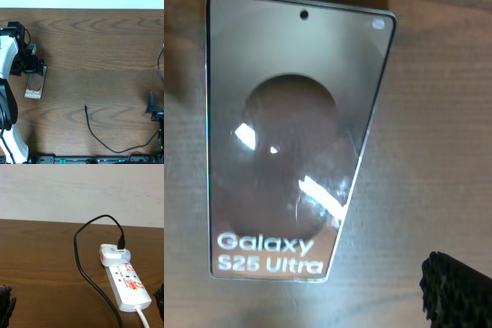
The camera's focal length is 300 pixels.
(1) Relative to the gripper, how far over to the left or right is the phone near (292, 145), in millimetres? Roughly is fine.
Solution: My estimate is 4 mm to the right.
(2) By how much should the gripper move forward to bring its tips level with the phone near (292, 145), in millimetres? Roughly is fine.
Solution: Close to 63 mm.
